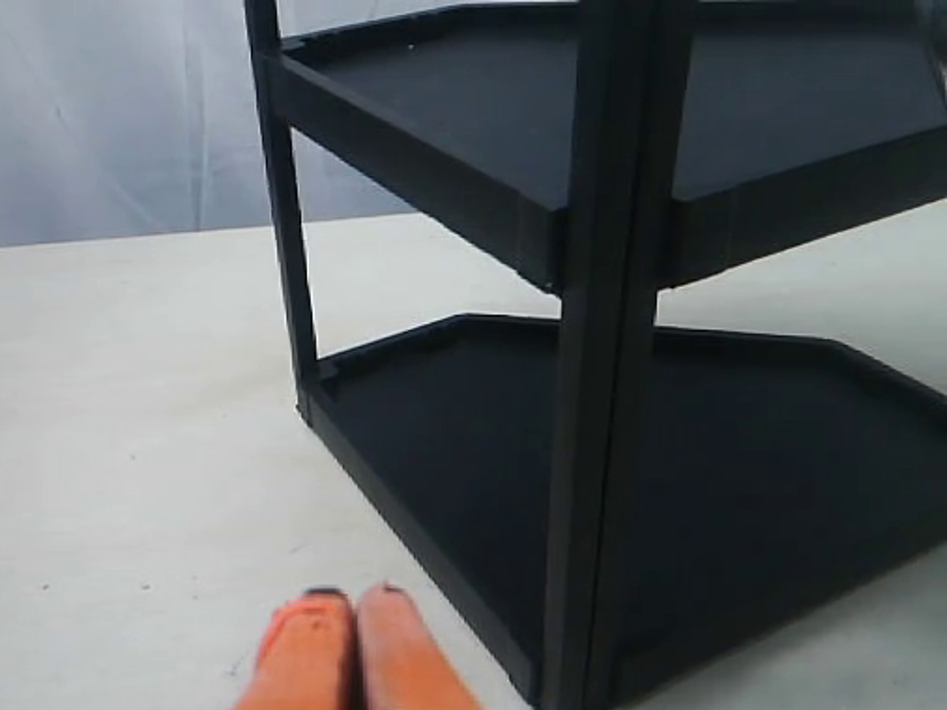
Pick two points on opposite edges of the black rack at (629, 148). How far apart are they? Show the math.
Actual span ≈ 29.1 cm
Opposite edges: (294, 365), (880, 365)
Span in pixels = 880 - 294 = 586 px
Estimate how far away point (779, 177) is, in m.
0.229
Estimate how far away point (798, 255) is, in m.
0.603
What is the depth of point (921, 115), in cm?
26.4
